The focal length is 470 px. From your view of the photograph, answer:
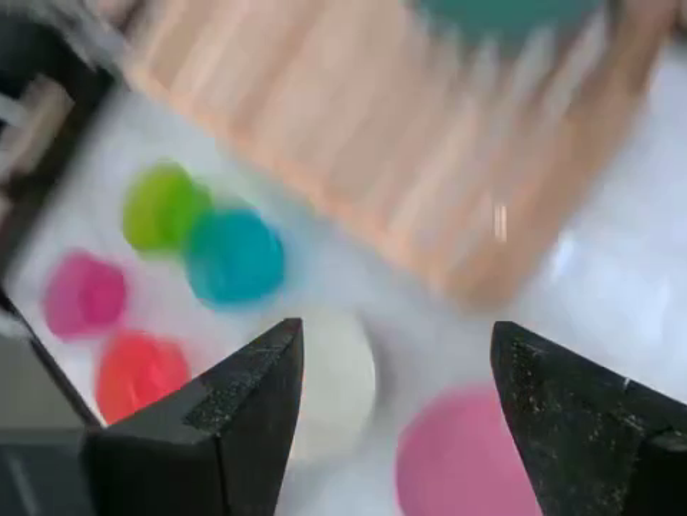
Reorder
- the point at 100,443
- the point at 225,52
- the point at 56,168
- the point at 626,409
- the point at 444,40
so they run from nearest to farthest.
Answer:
the point at 100,443, the point at 626,409, the point at 444,40, the point at 225,52, the point at 56,168

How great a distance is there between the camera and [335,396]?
50.6 centimetres

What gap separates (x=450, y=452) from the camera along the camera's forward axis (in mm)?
405

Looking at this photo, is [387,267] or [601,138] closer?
[601,138]

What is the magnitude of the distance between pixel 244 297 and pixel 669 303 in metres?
0.413

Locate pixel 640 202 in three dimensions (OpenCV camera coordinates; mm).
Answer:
(267, -49, 407)

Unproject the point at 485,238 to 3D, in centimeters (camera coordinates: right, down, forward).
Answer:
(9.2, -1.2, 29.6)

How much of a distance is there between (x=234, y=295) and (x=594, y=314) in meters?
0.366

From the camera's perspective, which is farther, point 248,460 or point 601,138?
point 601,138

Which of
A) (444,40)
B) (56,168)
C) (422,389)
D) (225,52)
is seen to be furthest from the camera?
(56,168)

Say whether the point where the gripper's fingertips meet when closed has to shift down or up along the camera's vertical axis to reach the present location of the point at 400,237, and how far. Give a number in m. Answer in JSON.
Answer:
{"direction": "up", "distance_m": 0.033}

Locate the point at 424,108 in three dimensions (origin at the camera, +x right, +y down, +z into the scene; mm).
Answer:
(56, -104, 322)

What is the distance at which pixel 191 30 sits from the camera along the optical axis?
1.363ft

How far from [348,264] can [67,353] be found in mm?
444

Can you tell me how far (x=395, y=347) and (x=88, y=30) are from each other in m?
0.605

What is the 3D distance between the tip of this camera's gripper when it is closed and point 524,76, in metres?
0.255

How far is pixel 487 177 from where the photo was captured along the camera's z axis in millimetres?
299

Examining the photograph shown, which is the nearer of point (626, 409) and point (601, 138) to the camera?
point (626, 409)

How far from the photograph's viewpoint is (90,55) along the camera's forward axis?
2.265ft

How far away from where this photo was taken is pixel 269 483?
0.262 ft

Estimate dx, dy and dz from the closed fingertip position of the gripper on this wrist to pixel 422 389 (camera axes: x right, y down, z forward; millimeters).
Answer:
(68, 116, 368)

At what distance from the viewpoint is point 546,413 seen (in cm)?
7.9

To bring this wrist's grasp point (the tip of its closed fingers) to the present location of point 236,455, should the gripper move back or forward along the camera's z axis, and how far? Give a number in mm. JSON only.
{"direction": "back", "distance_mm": 44}

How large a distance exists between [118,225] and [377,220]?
0.482 metres

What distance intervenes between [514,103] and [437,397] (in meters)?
0.298

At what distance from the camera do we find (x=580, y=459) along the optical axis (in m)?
0.070

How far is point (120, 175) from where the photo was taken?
675 millimetres
